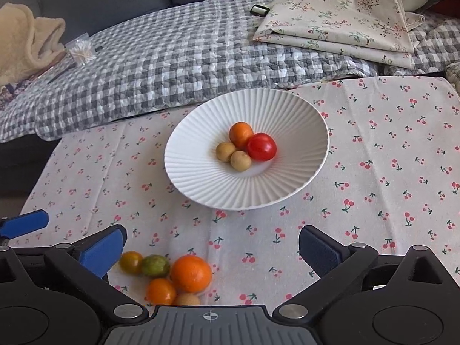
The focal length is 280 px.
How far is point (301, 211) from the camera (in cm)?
31.2
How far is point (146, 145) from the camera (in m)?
0.473
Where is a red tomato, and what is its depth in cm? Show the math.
Location: (260, 146)
Opposite edges: (246, 147), (276, 147)
Size in the image = 276 − 246 = 30 px
Real size ≈ 3.8 cm
Depth = focal length × real size / size in the image = 280 × 3.8 / 30 = 35.5 cm
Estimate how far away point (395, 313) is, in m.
0.048
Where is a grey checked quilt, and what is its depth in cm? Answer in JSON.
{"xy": [188, 54], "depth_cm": 52.9}
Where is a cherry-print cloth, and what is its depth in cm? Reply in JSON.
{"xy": [409, 173], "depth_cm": 29.2}
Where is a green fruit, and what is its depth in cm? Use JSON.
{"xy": [155, 265], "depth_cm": 29.2}
